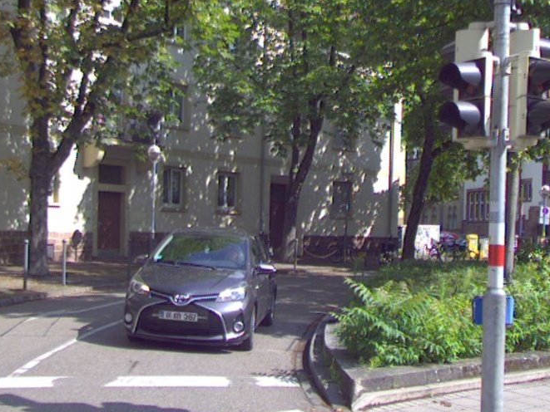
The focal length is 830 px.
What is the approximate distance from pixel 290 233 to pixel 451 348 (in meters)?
22.1

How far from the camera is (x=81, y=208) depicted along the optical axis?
27065 mm

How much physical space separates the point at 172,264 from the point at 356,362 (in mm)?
3369

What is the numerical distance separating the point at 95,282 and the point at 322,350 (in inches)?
401

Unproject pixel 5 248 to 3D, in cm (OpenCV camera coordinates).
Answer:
(-794, 122, 2400)

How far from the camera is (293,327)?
1245 centimetres

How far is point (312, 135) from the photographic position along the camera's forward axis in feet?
97.7

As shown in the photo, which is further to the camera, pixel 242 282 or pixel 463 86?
pixel 242 282

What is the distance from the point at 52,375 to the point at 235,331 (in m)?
2.75

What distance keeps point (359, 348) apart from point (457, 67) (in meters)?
3.74

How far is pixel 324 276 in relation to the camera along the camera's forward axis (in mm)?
24724

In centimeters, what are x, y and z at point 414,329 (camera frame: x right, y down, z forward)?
(143, 122, 850)

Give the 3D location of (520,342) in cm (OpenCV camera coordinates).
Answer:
(279, 150, 947)

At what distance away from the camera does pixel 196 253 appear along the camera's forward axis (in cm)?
1235

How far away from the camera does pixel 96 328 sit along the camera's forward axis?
36.9 feet

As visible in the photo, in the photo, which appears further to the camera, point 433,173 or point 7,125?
point 433,173

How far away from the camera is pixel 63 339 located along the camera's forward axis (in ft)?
33.3

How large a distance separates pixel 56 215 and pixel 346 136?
38.0 feet

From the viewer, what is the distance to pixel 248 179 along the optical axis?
3406cm

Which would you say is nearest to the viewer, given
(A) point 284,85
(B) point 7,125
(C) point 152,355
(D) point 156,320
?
(C) point 152,355

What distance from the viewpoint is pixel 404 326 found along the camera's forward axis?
8.48 metres

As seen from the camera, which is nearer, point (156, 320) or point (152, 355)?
point (152, 355)

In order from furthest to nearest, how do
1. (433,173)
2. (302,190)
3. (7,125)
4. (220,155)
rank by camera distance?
1. (433,173)
2. (302,190)
3. (220,155)
4. (7,125)
